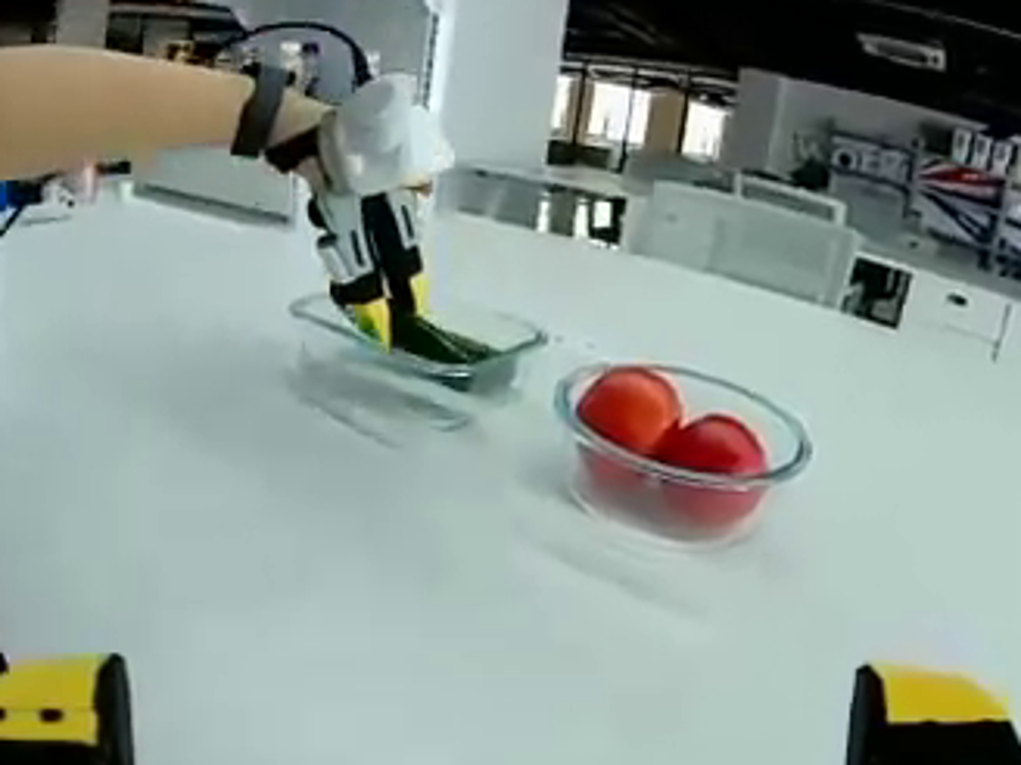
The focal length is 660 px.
How wide do my fingers need to spread to hold the red tomato near (x=630, y=402)? Tell me briefly.
About 5.6 cm, judging by the image.

Report the depth value at the red tomato near (x=630, y=402). Tell me briefly.
Maybe 40.6 cm.

